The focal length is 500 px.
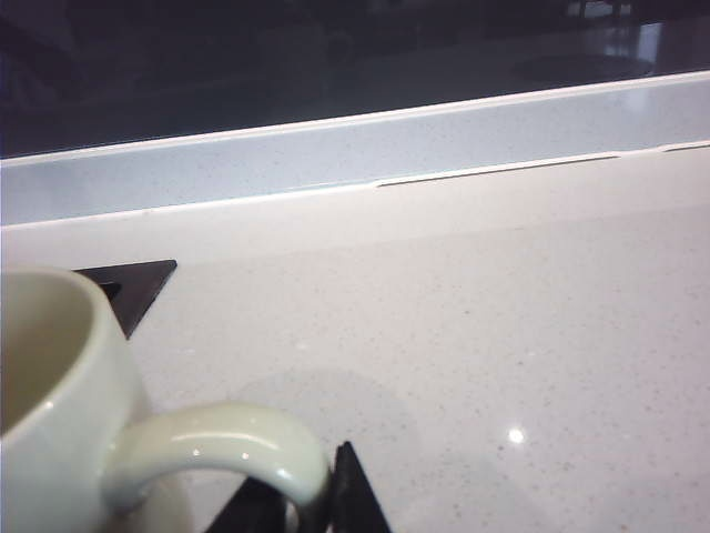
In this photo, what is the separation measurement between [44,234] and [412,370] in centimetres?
34.6

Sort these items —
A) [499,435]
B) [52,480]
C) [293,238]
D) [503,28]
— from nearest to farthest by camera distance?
[52,480], [499,435], [293,238], [503,28]

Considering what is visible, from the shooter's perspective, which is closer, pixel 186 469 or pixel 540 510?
pixel 186 469

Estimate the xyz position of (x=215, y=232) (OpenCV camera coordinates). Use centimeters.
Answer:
(-10.8, -2.4, 37.4)

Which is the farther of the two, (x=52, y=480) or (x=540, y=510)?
(x=540, y=510)

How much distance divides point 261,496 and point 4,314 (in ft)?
0.270

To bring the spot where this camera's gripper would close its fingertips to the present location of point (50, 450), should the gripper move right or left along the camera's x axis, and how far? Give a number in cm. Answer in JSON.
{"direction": "left", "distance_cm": 3.8}

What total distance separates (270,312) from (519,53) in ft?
0.927

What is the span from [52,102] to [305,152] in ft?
0.666

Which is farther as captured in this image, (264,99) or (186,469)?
(264,99)

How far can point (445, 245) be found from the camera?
0.309 m

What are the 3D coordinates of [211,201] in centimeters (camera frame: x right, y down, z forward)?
(-12.4, -5.3, 41.9)

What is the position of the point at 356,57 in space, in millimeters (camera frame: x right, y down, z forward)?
(-4, -160, 390)

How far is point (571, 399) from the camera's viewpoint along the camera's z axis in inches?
7.38

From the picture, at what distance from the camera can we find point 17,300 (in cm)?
11.9

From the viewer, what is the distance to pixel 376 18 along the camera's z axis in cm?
37.8

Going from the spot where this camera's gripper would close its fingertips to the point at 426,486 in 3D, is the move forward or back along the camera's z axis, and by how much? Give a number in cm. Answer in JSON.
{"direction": "forward", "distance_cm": 6.6}

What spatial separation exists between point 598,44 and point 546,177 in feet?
0.356

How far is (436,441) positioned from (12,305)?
0.439 feet

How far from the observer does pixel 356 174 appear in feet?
1.343

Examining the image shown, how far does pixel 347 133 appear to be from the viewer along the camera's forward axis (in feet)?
1.294

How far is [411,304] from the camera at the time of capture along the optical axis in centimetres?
25.6

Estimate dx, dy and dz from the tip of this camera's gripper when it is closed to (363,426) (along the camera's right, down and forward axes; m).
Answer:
(0.010, 0.023, 0.092)

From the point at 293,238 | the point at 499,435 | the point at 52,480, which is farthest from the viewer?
the point at 293,238

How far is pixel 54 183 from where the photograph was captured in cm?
41.0

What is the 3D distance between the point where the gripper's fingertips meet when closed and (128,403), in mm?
38

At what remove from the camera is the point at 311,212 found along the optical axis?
1.259 feet
